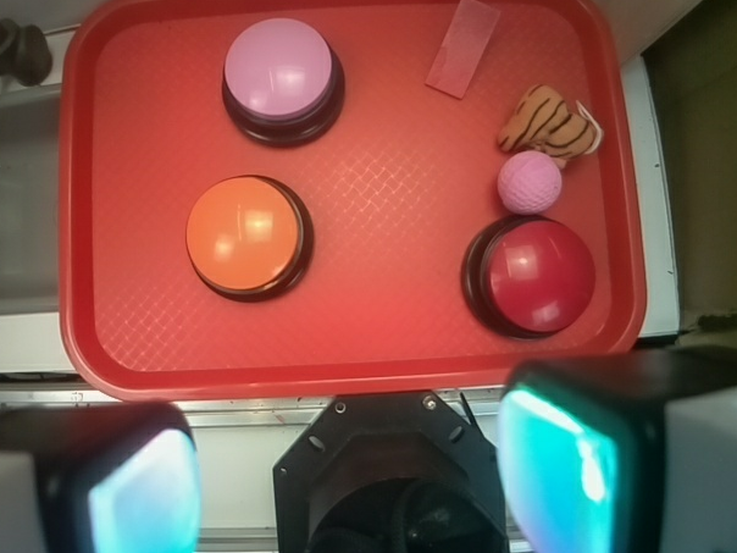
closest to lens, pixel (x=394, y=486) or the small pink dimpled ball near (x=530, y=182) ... pixel (x=394, y=486)
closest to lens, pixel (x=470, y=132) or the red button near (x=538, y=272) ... red button near (x=538, y=272)
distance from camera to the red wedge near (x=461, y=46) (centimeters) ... 28.9
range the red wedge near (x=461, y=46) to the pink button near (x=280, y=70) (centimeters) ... 13.3
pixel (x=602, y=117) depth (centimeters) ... 29.4
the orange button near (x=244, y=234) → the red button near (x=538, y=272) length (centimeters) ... 18.8
